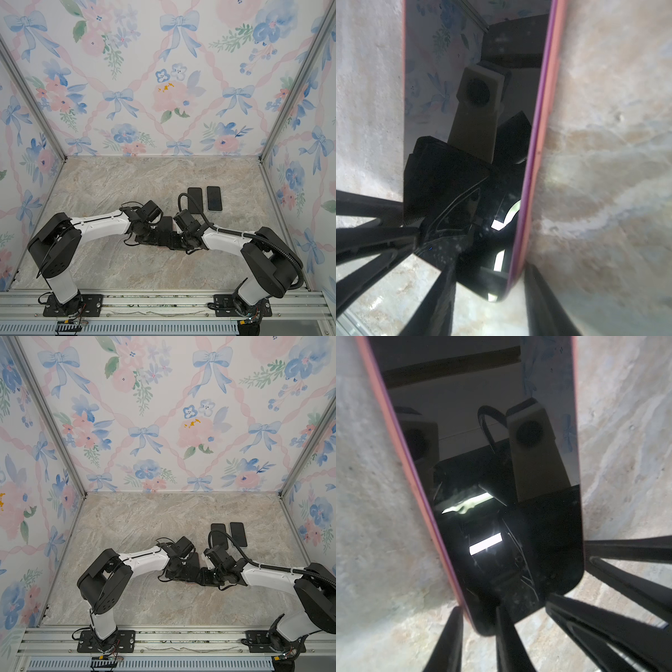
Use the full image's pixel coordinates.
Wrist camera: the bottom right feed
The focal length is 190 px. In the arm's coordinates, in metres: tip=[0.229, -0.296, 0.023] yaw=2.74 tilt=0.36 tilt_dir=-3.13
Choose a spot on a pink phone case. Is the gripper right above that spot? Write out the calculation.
Pink phone case: at (406, 457)
Going straight down, the gripper lands at: (475, 616)
Error right in the image ≈ -0.024 m
Error up in the image ≈ 0.072 m
Image right, in the arm's axes = (cos(yaw), sin(yaw)) = (cos(2.74), sin(2.74)) = (-0.920, 0.391)
Image up, in the arm's axes = (-sin(yaw), cos(yaw)) = (-0.391, -0.920)
Move = error right × image right + error up × image up = -0.024 × (-0.920, 0.391) + 0.072 × (-0.391, -0.920) = (-0.006, -0.076) m
New position = tip + move = (0.229, -0.296) + (-0.006, -0.076) = (0.223, -0.372) m
Length of the move = √((-0.006)² + (-0.076)²) = 0.076 m
Lined up (within 0.02 m)? 0.076 ≥ 0.02, so no
